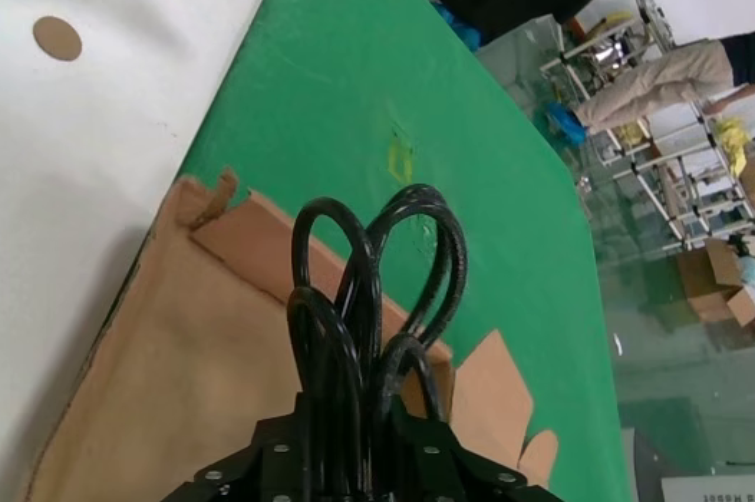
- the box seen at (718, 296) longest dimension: 0.71 m
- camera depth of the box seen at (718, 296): 4.46 m
